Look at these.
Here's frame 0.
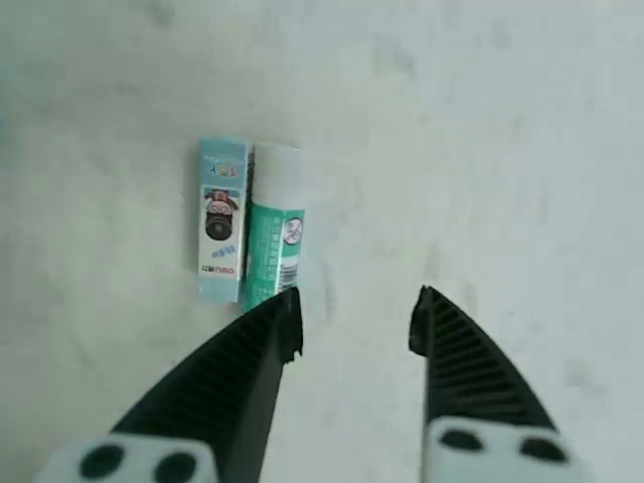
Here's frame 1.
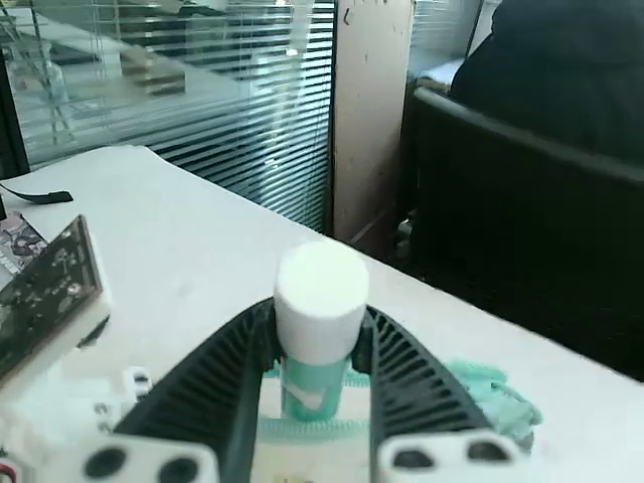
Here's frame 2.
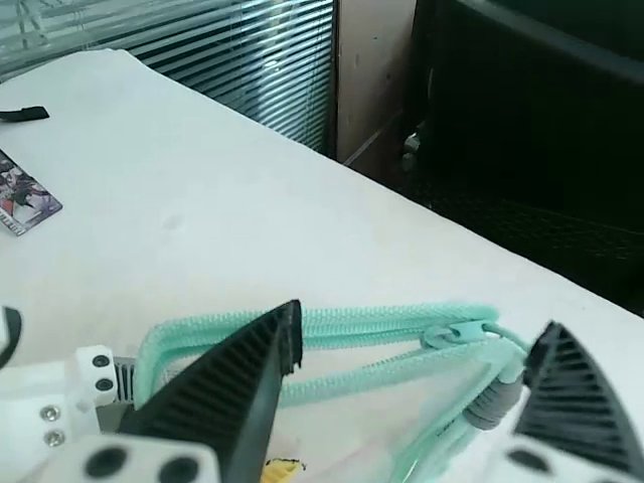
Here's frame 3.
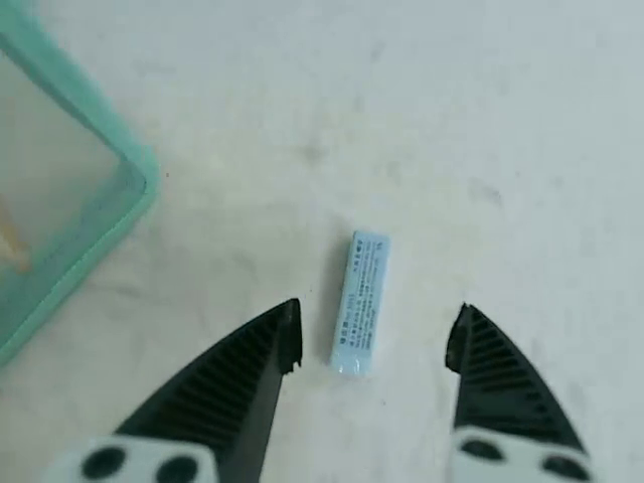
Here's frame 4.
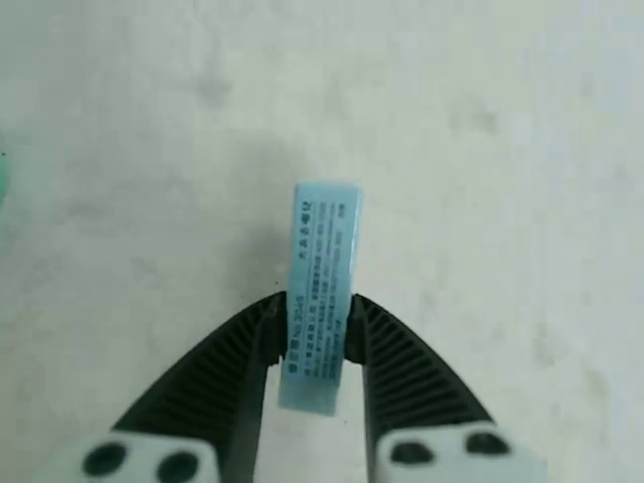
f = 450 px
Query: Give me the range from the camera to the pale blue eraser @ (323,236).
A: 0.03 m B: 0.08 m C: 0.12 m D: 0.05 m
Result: C: 0.12 m
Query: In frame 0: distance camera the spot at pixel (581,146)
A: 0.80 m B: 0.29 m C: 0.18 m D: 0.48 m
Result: C: 0.18 m
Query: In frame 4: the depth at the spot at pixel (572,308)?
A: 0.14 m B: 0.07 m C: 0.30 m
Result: A: 0.14 m
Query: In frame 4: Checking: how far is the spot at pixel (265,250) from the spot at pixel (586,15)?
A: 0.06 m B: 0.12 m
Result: B: 0.12 m
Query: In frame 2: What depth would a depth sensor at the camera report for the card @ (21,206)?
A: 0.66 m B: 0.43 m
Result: B: 0.43 m
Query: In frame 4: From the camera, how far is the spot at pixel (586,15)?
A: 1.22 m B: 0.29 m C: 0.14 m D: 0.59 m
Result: C: 0.14 m
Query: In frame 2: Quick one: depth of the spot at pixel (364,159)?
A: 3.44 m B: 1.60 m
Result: B: 1.60 m
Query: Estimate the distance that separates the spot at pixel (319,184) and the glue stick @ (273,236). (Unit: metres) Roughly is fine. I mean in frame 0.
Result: 0.03 m
